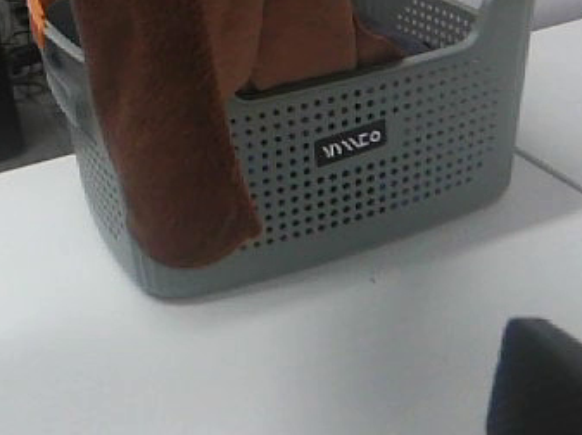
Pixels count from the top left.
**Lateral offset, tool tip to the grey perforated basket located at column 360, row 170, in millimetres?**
94 mm to the right

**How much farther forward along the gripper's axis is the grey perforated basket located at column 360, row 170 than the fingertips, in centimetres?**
39.4 cm

